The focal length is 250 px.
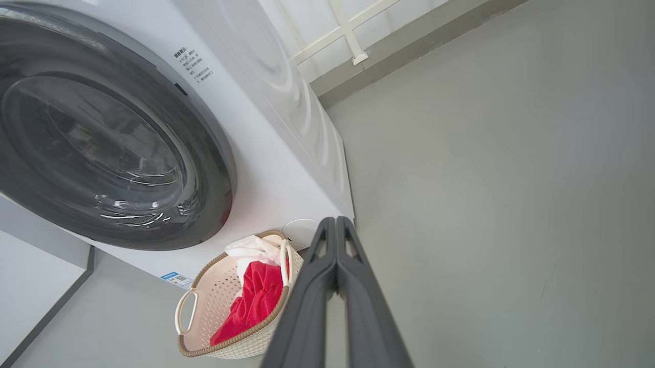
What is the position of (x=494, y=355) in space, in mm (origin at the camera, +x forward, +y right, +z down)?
(337, 232, 238)

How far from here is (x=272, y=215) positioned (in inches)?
21.61

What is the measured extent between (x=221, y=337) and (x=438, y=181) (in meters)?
0.59

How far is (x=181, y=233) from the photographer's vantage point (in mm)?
519

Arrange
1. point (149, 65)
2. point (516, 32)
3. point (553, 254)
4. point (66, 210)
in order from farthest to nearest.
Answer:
point (516, 32)
point (66, 210)
point (553, 254)
point (149, 65)

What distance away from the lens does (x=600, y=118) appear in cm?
46.2

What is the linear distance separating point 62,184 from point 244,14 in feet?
1.67

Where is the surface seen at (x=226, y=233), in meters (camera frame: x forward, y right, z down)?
(0.585, -0.233, 0.118)

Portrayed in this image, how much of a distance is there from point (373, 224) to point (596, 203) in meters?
0.39

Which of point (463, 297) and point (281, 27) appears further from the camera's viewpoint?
point (281, 27)

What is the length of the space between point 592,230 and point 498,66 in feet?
1.83

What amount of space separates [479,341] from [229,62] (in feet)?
1.80

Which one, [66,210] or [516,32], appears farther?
[516,32]

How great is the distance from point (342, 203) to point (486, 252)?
0.960ft

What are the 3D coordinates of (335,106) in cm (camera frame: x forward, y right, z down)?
(113.7, 4.2, -35.0)

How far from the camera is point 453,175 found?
1.861 ft

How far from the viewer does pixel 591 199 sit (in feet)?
1.28

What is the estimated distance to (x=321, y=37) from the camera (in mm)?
1116

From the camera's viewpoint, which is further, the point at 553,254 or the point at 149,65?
the point at 553,254

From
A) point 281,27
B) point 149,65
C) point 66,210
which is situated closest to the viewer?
point 149,65

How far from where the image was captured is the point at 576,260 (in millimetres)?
352

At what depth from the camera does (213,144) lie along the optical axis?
15.05 inches

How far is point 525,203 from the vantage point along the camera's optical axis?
0.44m
